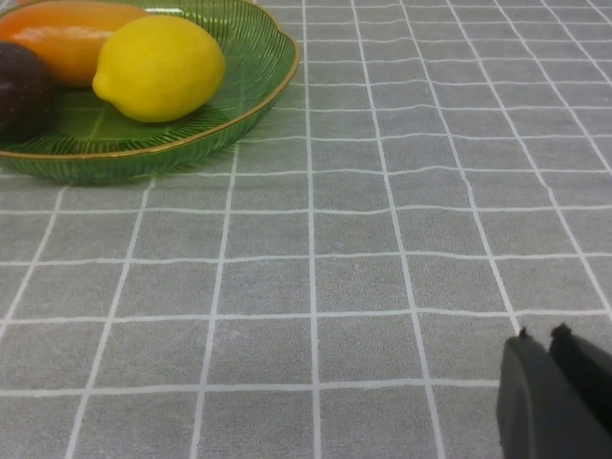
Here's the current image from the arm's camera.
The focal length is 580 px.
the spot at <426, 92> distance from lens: 442 millimetres
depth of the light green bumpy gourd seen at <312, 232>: light green bumpy gourd not found
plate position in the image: <108, 160>
